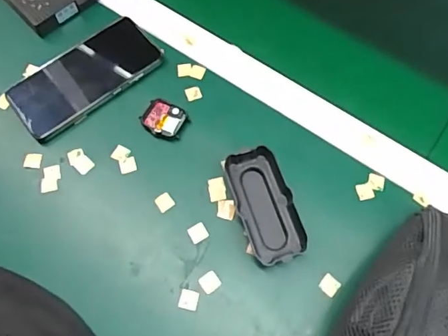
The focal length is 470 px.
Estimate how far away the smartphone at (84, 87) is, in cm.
52.6
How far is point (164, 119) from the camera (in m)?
0.50
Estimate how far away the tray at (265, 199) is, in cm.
45.4
